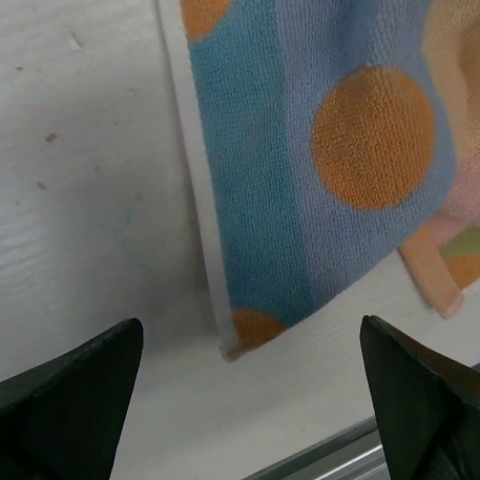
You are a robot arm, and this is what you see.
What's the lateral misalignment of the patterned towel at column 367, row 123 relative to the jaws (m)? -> Probably 0.040 m to the right.
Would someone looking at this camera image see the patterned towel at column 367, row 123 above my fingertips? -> Yes.
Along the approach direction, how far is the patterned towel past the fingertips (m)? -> It's 0.045 m.
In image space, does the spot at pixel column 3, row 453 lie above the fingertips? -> No.
